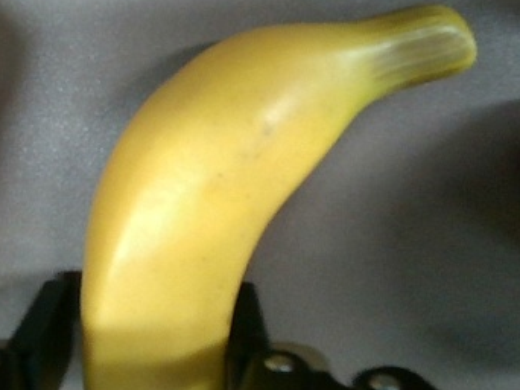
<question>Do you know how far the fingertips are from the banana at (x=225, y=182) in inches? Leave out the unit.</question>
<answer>3</answer>
